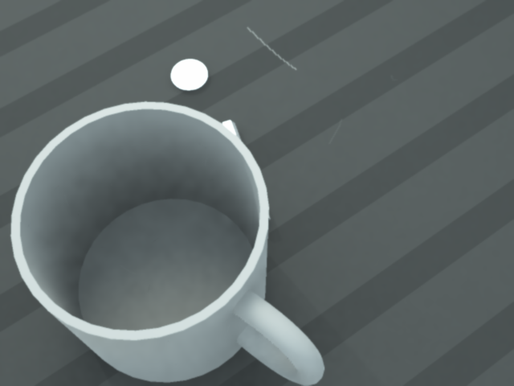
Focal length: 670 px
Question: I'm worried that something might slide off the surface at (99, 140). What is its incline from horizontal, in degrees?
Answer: 90

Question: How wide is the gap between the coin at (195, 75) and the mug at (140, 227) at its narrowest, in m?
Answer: 0.06

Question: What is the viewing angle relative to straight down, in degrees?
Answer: 24

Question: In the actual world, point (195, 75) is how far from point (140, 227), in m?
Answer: 0.09

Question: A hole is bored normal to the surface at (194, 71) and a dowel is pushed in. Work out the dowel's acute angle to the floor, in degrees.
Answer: 90

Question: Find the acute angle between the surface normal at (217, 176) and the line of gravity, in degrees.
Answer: 90

